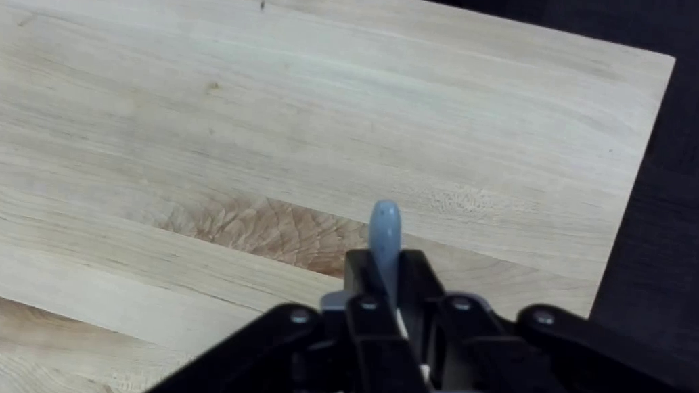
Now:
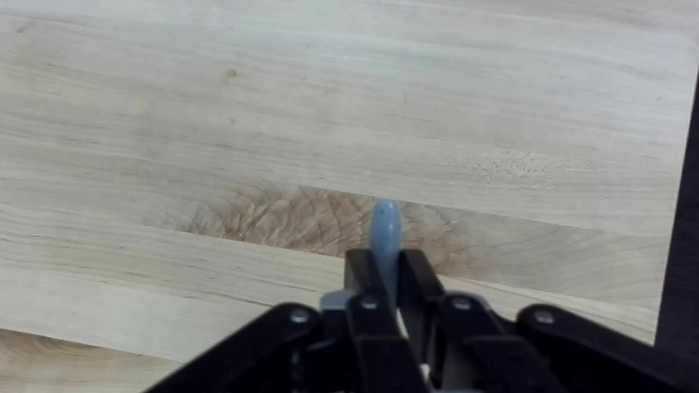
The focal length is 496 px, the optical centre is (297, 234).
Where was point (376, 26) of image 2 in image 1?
[352, 52]
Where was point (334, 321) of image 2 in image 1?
on the gripper
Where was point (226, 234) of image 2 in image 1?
[197, 234]
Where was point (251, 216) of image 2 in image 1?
[221, 221]
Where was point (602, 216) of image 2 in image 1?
[540, 255]
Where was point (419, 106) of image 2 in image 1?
[384, 134]
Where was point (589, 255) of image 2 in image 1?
[523, 289]
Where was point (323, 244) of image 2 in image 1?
[283, 253]
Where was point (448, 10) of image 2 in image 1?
[422, 44]
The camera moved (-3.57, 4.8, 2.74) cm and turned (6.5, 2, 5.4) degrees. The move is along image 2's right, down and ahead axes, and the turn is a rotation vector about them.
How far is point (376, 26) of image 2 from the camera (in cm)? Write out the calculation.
Match in image 1: (352, 52)
Lens distortion: small
Corrected for the turn = (352, 52) rotated by (-6.5, -2, -5.4) degrees = (319, 111)
Disparity in y = 111 - 26 = 85 px
Pixels from centre = 111 - 234 = -123 px
Depth = (focal length * move down - pixels from centre * move ahead) / disparity = (496 * 4.8 - (-123) * 2.74) / 85 = (2380.8 - (-337.02)) / 85 = 2717.82 / 85 = 32.0 cm
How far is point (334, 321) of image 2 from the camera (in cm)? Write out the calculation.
Match in image 1: it moves with the camera, so can't triangulate
Depth: about 12.8 cm
